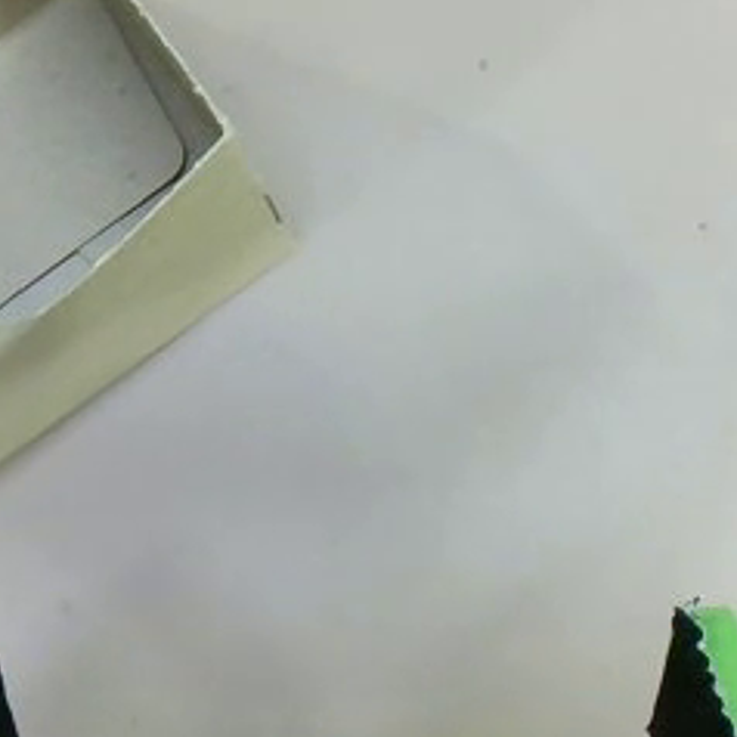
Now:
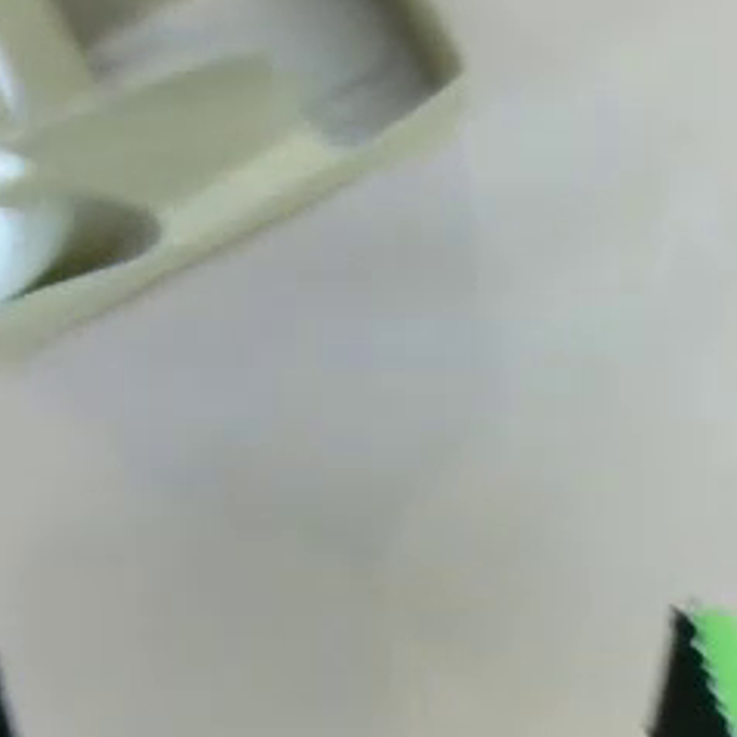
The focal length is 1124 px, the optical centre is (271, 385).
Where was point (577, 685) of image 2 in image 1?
out of view
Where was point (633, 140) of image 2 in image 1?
[585, 215]
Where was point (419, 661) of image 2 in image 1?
out of view
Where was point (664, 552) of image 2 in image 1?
out of view
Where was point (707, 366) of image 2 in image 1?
out of view
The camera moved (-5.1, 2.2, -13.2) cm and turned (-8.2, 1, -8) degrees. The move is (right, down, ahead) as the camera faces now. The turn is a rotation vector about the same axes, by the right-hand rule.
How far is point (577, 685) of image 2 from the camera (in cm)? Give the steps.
In image 1: out of view, so can't triangulate
Depth by eye ≈ 37.6 cm
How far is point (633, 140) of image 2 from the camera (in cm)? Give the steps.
In image 1: (585, 215)
Lens distortion: too large to triangulate
Depth by eye ≈ 36.0 cm
